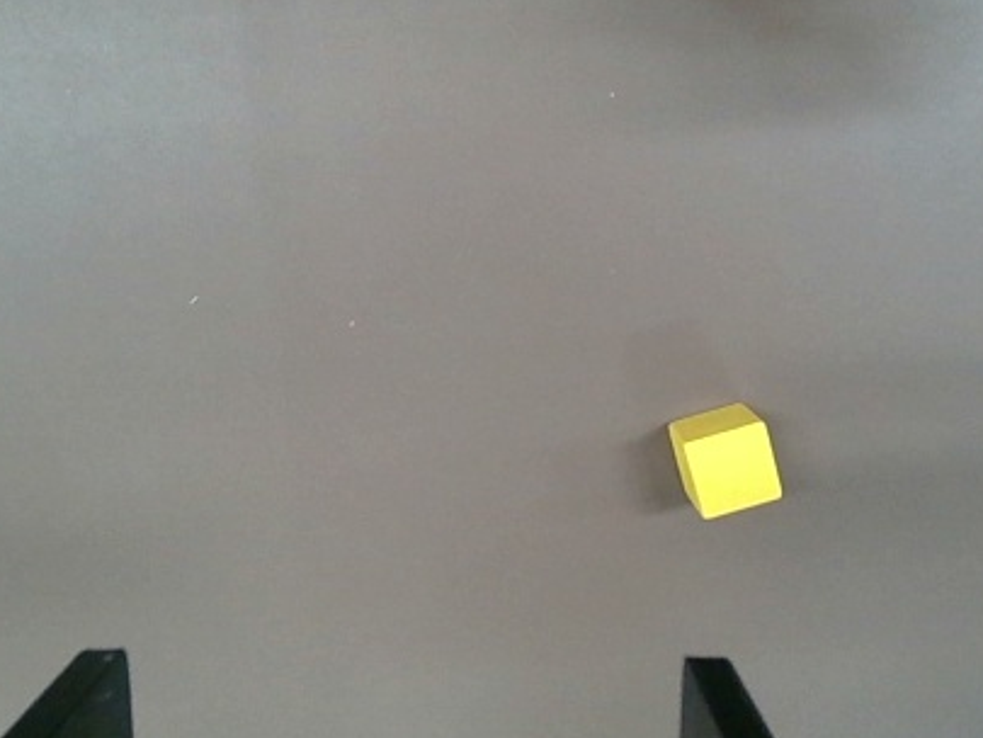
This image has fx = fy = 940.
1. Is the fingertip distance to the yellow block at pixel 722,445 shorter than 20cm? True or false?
False.
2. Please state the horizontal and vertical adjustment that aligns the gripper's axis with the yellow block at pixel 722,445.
15.6cm right / 4.6cm down.
